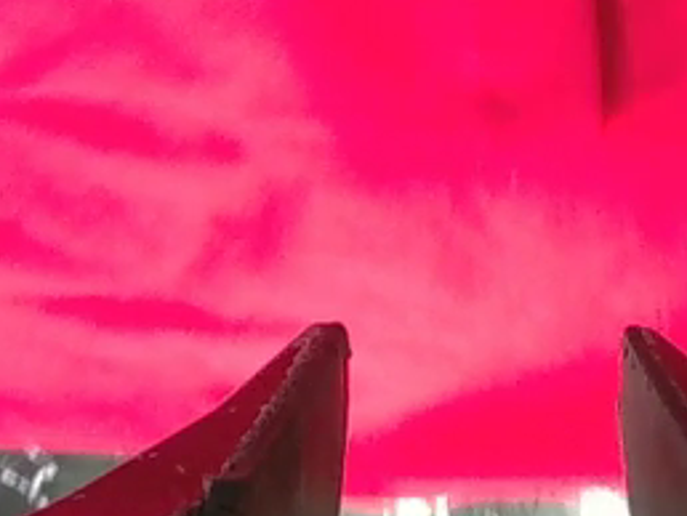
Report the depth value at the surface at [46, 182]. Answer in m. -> 0.207
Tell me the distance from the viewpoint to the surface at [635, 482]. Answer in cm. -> 13.1
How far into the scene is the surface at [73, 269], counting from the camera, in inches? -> 8.9
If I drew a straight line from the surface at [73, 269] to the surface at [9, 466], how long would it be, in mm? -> 104
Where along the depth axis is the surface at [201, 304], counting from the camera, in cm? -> 22.0
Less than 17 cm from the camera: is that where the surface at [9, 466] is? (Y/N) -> N
